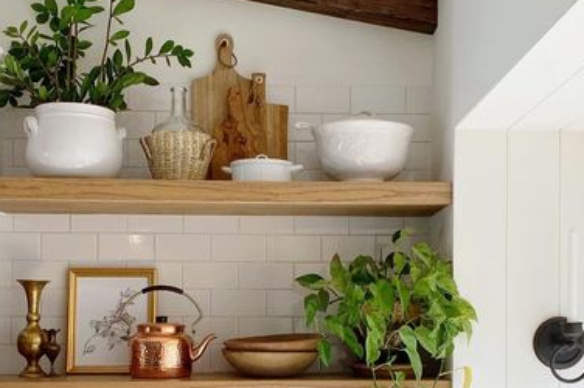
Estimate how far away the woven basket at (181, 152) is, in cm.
259.6
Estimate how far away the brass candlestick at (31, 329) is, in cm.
269.9
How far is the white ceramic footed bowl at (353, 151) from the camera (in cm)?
261.1
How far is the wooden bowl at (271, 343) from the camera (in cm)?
263.3
